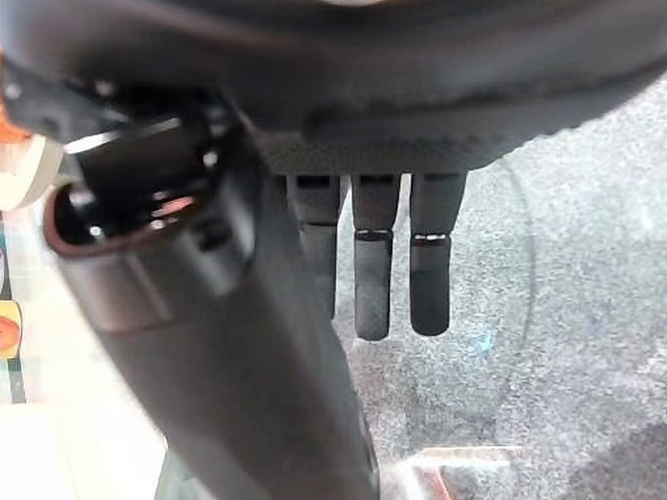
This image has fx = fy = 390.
Please compute the straight-line distance between the point at <271, 193> and the point at <498, 222>. Report lengths in meters. Roughly is fine. Digits only.
0.51
Please compute the straight-line distance between the point at <416, 372> and the point at <573, 134>. Report lengths in meters. Roughly is fine. Digits only.
0.36
Please compute the straight-line distance between the point at <212, 416> and the point at <486, 360>. Report lengths in meters. Roughly is fine. Digits only.
0.49
How far away does the point at <498, 222> sit from the point where this was shot (meters)? Roughly is fine. Digits only.
0.52
Need to know how much deeper the point at <486, 360> is than the point at <277, 40>. Report lengths in meters. Roughly is fine. Digits only.
0.45
